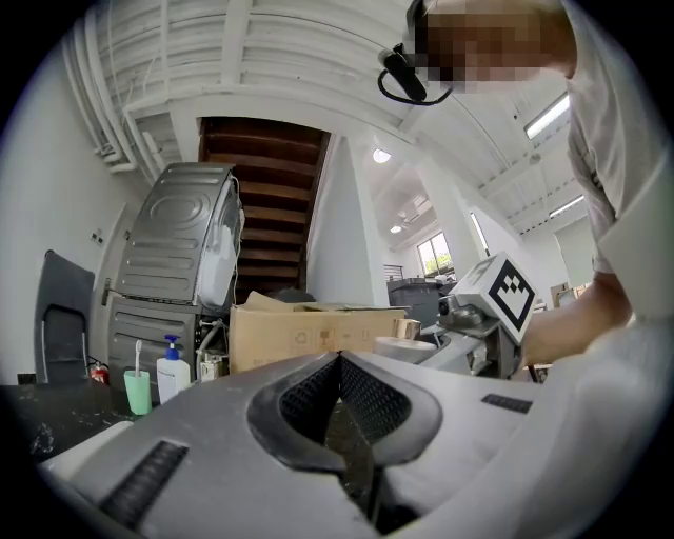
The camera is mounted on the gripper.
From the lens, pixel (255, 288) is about 2.34 m away.
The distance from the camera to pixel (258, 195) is 1.55 m.
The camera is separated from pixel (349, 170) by 1.17 m.
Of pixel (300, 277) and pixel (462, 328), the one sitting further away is pixel (300, 277).
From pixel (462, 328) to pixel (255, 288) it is 2.64 m.
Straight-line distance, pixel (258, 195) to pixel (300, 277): 1.27 m.
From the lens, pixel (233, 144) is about 1.19 m away.
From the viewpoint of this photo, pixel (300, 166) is 1.52 m away.
